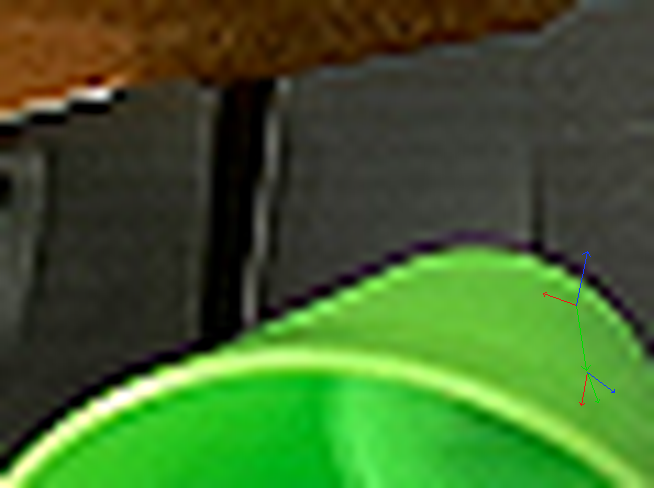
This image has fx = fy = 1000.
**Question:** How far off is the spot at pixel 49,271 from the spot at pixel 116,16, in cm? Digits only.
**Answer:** 43.4

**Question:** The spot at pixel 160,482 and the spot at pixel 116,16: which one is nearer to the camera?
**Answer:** spot at pixel 160,482

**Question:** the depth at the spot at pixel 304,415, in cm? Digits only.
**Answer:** 17.6

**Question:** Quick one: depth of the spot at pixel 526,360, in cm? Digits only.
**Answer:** 13.8

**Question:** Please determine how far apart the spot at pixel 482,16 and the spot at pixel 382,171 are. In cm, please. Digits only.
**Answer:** 27.4

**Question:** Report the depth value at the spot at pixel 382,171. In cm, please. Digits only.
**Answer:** 56.7

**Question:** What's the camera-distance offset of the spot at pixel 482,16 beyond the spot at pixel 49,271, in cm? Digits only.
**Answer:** 15.8

